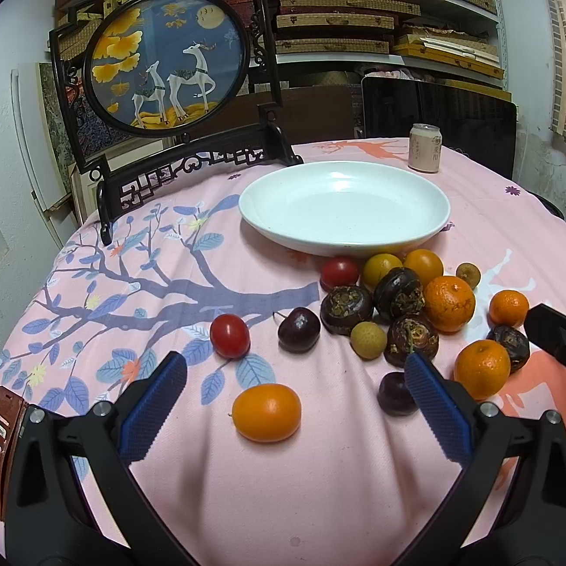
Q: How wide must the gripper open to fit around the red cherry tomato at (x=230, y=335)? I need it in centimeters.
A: 2.8 cm
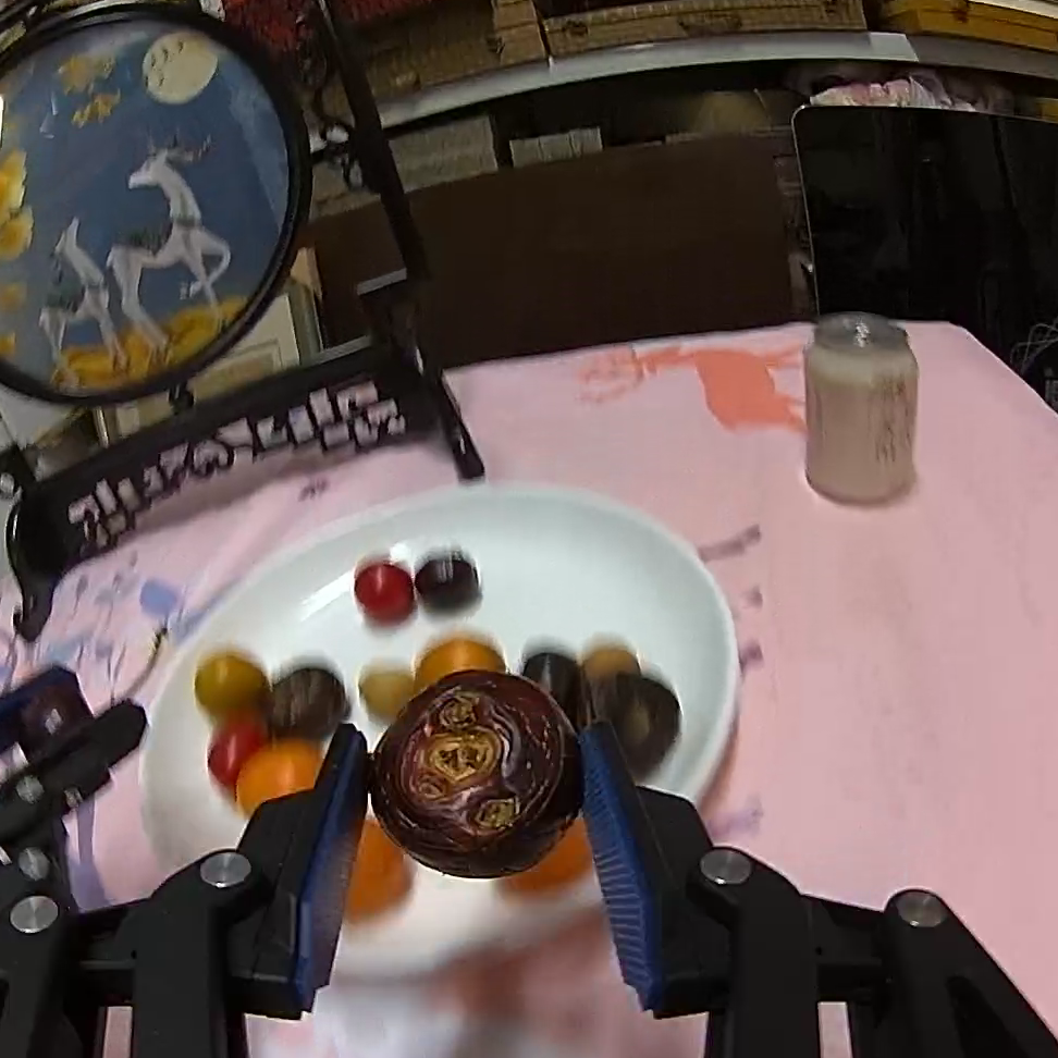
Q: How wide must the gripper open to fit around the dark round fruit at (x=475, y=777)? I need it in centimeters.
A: 3.8 cm
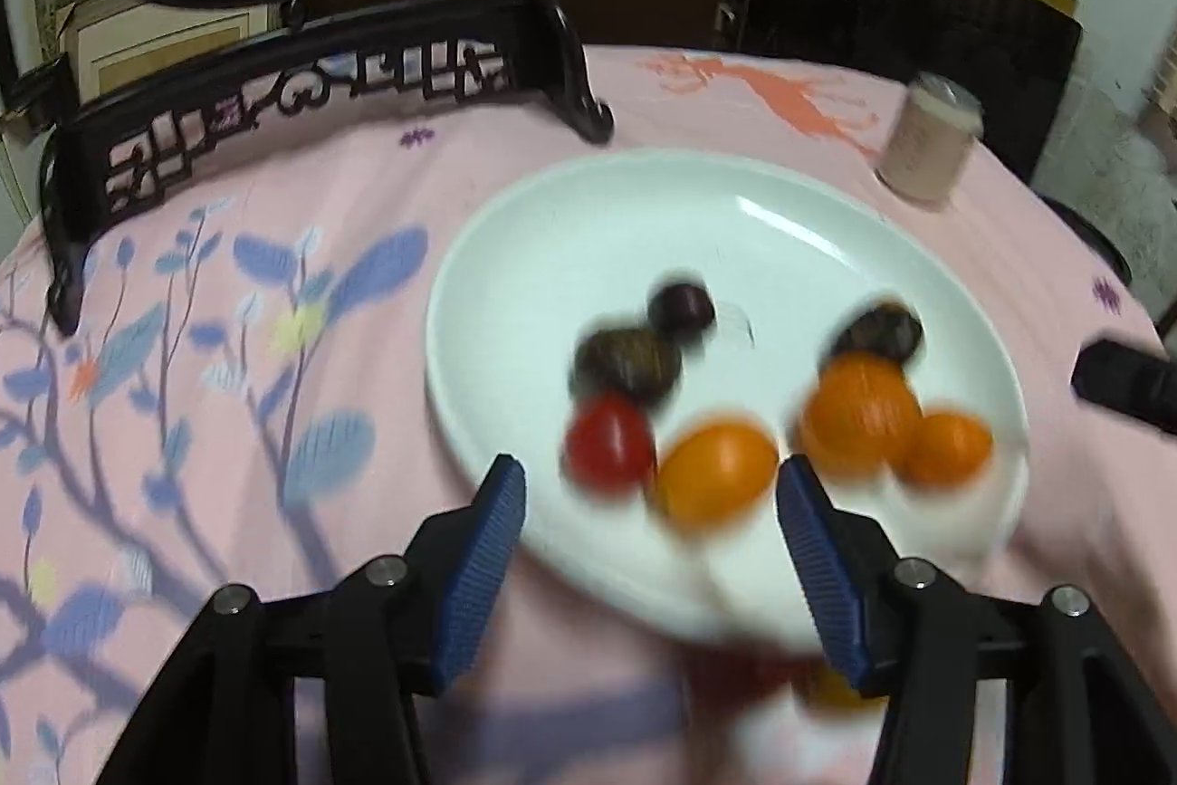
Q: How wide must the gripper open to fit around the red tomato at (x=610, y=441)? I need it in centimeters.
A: 2.9 cm
